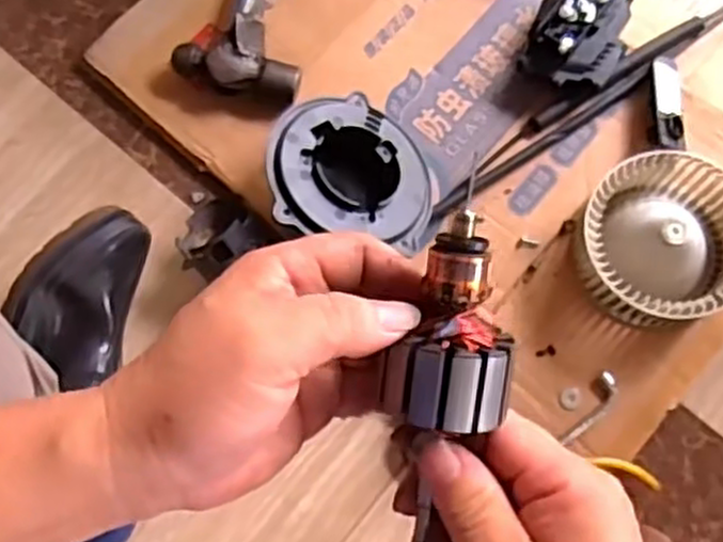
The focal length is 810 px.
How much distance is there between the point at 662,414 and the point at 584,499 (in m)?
0.492

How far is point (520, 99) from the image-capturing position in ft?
2.595

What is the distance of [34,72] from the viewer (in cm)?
81.0

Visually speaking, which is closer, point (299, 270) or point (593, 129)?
point (299, 270)

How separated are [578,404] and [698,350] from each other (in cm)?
11.7

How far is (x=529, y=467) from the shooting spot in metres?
0.295

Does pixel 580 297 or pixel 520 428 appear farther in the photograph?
pixel 580 297

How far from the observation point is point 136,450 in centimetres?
26.7

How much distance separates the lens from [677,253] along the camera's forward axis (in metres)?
0.693

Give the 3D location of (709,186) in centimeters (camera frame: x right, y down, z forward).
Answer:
(30.2, -7.5, 72.2)

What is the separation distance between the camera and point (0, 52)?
814 mm

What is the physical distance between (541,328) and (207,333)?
53.0 cm

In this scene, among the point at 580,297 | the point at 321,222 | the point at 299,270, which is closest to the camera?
the point at 299,270

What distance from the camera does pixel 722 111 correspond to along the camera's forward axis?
0.796m

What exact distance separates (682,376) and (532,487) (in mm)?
495

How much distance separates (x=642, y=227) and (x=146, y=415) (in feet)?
1.781

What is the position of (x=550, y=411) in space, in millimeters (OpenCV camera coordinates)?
(165, 123, 730)

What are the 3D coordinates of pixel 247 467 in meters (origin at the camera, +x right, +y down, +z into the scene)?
(-0.042, 0.072, 0.298)

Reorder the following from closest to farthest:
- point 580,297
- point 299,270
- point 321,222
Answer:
point 299,270 → point 321,222 → point 580,297

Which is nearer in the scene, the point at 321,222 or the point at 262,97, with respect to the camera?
the point at 321,222

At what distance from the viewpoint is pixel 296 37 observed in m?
0.802

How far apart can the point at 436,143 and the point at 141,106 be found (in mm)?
290

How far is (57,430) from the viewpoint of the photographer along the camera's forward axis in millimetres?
267
